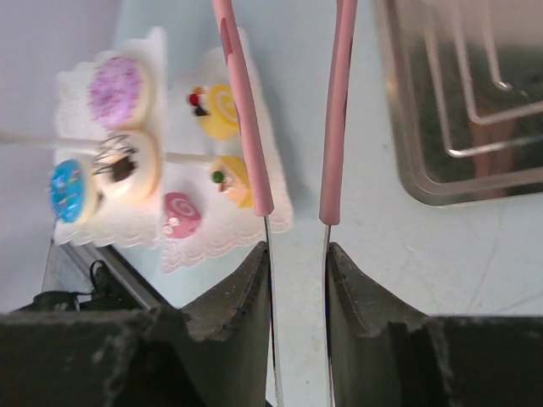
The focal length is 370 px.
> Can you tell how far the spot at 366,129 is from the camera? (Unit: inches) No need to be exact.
about 14 in
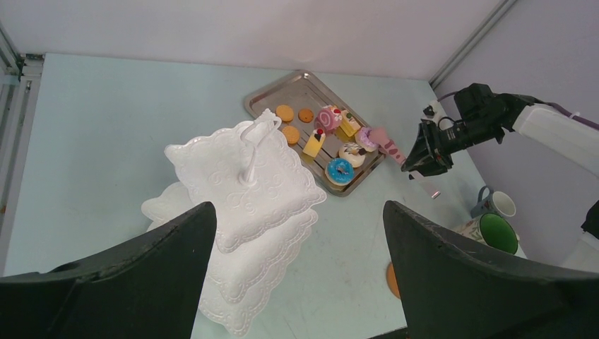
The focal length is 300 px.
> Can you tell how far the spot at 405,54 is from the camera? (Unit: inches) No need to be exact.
about 37 in
